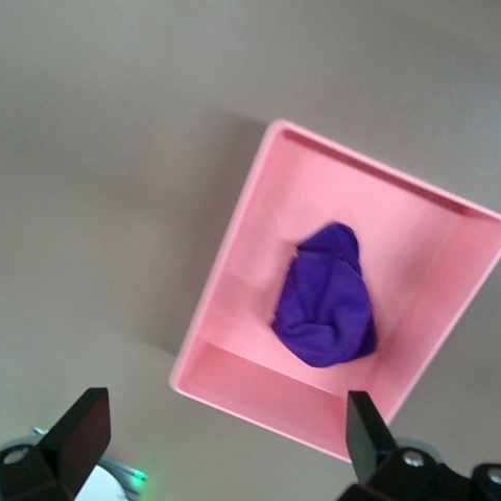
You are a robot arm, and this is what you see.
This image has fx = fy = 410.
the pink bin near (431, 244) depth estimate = 48 cm
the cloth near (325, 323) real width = 11 cm
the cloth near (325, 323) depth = 47 cm
